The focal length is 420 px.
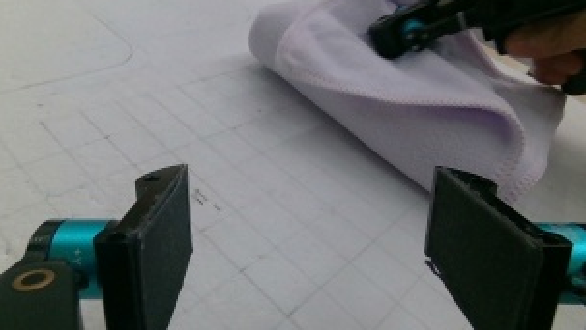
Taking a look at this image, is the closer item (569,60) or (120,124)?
(120,124)

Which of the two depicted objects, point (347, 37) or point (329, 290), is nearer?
point (329, 290)

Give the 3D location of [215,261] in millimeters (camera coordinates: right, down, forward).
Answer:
(-29, 36, 154)

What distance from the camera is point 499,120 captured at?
0.205 meters

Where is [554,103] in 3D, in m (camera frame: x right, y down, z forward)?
(0.166, -0.039, 0.277)

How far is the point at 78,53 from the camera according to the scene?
0.243 m

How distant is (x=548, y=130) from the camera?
25.7cm

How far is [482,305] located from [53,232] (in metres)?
0.082

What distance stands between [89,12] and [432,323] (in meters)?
0.289

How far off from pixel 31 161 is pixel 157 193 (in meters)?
0.118

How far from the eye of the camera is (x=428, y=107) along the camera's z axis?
0.213m

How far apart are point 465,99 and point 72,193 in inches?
7.06

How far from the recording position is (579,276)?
76mm

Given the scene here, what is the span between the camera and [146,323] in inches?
2.67

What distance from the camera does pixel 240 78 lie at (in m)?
0.271

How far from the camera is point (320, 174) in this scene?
214 mm

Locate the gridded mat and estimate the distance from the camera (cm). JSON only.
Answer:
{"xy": [204, 199], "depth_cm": 17.8}

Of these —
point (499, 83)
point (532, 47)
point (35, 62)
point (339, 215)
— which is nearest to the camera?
point (339, 215)
